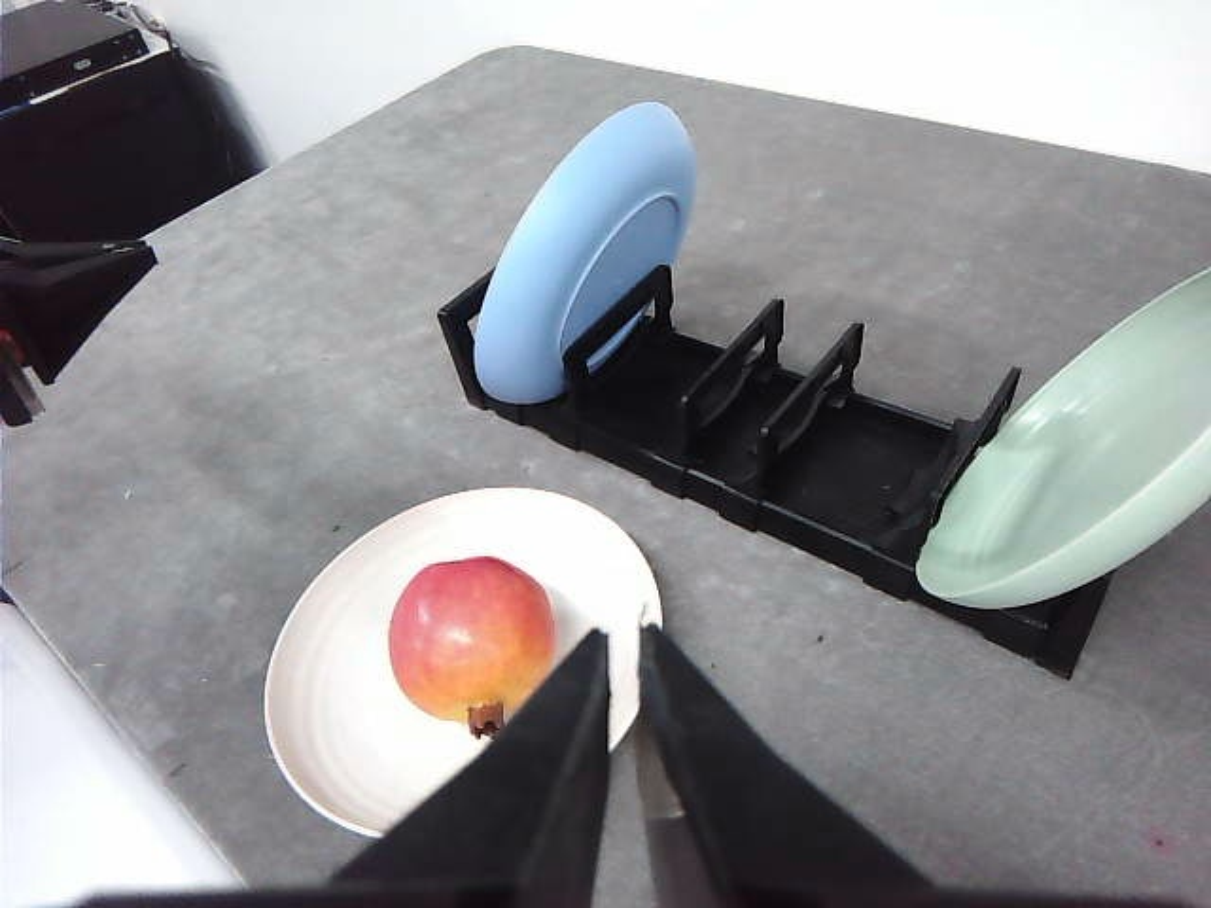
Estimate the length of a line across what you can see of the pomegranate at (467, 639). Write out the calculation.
True size ≈ 7.7 cm
Edge pixels: (409, 699), (529, 575)
Apparent size = sqrt((529 - 409)^2 + (699 - 575)^2) = 173 px
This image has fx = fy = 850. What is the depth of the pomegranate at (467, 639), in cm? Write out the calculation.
Distance from the camera = focal length * true size / apparent size = 850 * 7.7 / 173 = 37.8 cm
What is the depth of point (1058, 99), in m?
0.707
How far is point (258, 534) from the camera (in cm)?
53.6
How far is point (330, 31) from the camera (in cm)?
130.6
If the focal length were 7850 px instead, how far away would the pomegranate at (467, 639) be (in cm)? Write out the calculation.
Distance from the camera = focal length * true size / apparent size = 7850 * 7.7 / 173 = 349.4 cm
